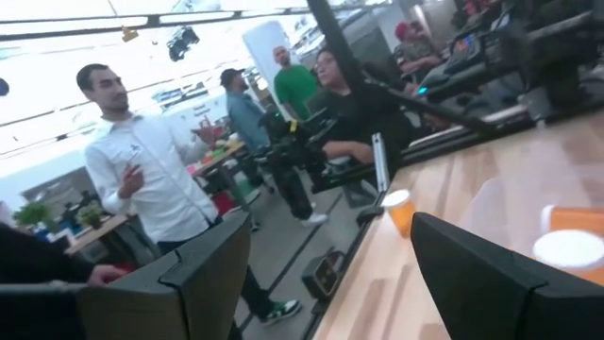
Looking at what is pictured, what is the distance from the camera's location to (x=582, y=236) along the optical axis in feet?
0.788

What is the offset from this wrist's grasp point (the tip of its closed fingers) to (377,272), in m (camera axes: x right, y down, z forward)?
(0.098, 0.129, 0.348)

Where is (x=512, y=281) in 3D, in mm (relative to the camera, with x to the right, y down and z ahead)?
(42, 22, 61)

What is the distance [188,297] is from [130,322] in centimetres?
1.7

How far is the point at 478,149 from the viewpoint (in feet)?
2.137

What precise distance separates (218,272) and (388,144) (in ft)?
2.426

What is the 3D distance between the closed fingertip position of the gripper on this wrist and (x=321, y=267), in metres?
0.362

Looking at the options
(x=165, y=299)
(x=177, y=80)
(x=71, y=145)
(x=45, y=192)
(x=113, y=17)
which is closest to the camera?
(x=165, y=299)

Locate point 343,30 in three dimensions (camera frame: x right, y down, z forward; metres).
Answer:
(0.091, -0.330, 0.710)

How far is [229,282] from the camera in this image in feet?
0.275

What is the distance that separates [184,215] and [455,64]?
52.47 inches

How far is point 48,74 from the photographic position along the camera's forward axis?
3200 millimetres

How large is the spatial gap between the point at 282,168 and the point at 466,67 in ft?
2.783

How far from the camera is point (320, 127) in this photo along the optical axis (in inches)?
37.65

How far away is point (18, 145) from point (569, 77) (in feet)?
13.787

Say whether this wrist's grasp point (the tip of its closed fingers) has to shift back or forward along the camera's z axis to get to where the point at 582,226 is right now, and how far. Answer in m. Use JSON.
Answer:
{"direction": "forward", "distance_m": 0.178}

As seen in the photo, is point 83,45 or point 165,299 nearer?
point 165,299

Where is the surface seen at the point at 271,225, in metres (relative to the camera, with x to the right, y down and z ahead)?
(-0.370, 0.589, 3.480)

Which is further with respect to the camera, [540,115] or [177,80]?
[177,80]

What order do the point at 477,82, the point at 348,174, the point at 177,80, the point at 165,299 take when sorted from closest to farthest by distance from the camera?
the point at 165,299, the point at 348,174, the point at 477,82, the point at 177,80

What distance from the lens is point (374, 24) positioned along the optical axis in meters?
3.744

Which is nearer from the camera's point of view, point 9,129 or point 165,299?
point 165,299

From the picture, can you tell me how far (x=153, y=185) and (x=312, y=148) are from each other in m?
0.840

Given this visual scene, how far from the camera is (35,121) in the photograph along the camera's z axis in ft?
10.367

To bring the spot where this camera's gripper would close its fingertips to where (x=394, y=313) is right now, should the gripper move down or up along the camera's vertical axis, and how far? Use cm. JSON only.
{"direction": "down", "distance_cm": 15.0}

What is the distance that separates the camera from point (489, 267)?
0.067 meters

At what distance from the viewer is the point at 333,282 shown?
462 mm
